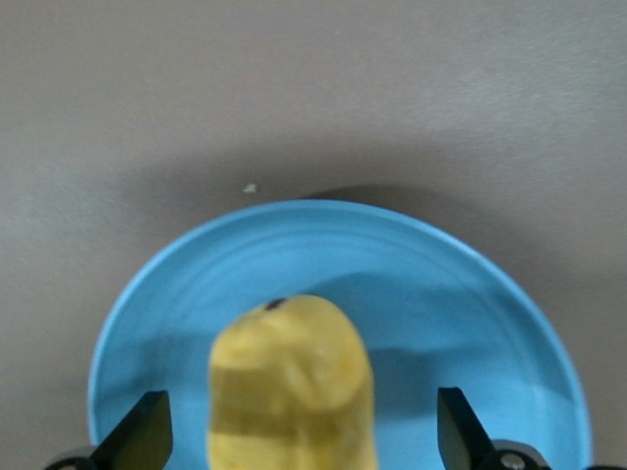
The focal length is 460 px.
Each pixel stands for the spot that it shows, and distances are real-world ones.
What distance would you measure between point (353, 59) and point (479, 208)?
7.4 cm

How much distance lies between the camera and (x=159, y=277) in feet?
0.587

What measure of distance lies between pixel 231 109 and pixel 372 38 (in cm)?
6.1

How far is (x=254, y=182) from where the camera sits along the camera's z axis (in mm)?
186

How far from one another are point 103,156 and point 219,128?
5.4 centimetres

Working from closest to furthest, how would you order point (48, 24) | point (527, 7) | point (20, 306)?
point (527, 7) < point (48, 24) < point (20, 306)

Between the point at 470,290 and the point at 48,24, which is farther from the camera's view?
the point at 48,24

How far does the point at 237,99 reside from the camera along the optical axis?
0.181m

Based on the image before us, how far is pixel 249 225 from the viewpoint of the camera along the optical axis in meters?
0.172

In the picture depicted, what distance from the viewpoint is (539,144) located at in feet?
0.529

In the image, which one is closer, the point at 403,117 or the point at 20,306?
the point at 403,117

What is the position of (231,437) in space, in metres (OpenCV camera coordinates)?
(-0.027, 0.067, 0.151)

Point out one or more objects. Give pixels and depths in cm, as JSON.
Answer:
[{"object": "light-blue plate", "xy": [471, 339], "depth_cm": 17.2}, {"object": "lumpy yellow potato", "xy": [293, 401], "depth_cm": 14.6}]

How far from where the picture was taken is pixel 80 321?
8.45 inches

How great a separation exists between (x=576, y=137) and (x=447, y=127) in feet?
0.151

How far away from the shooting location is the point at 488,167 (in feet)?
0.546

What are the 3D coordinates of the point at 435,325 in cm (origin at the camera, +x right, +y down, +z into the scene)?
(4.8, 3.5, 17.6)

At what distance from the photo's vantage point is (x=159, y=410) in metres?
0.144
